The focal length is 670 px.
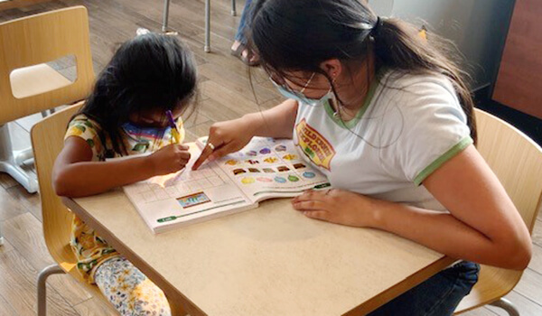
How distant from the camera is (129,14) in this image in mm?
4145

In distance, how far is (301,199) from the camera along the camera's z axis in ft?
3.84

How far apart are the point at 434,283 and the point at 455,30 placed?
1952mm

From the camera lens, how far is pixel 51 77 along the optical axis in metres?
2.34

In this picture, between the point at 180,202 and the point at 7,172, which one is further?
the point at 7,172

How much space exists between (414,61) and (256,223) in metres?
0.38

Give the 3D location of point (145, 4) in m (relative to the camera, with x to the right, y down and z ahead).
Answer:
(-0.81, -1.00, 4.37)

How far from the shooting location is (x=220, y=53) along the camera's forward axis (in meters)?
3.65

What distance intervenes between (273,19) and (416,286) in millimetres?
551

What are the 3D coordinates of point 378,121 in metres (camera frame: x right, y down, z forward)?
(0.18, -0.06, 1.14)

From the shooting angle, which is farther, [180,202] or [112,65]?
[112,65]

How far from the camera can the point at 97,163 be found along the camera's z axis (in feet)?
3.90

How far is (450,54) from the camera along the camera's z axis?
1.37m

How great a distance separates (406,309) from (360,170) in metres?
0.27

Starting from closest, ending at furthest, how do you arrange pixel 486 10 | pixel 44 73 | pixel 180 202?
pixel 180 202 → pixel 44 73 → pixel 486 10

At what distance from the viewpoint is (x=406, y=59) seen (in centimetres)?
114

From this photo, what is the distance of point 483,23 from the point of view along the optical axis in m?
3.05

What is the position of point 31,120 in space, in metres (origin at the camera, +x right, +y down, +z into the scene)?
(-1.03, -0.16, 2.89)

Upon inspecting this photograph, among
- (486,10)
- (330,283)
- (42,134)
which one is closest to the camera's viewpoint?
(330,283)

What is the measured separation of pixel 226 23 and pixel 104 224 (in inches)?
124

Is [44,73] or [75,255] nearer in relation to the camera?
[75,255]

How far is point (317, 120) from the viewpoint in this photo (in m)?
1.30

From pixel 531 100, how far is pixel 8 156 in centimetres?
214
